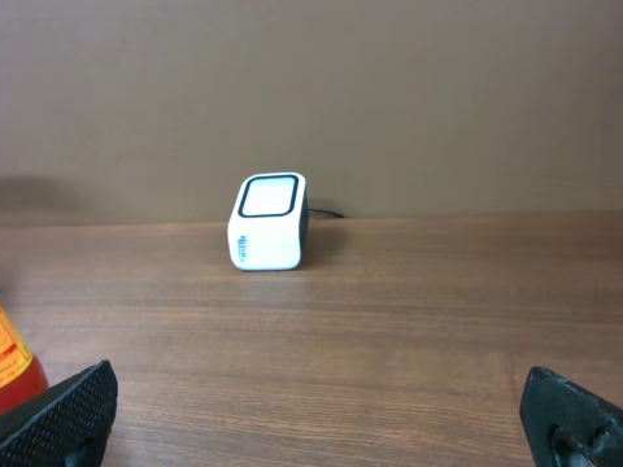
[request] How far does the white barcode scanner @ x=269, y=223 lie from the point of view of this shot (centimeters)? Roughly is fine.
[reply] 51 centimeters or so.
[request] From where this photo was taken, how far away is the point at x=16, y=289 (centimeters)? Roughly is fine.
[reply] Looks like 56 centimeters.
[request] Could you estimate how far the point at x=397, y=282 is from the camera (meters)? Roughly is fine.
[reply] Somewhere near 0.47 meters.
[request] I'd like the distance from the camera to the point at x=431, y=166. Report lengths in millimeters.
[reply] Around 585 millimeters.
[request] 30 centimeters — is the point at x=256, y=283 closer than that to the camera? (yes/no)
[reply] no
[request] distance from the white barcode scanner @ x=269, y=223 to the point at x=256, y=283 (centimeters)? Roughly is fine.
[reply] About 7 centimeters apart.
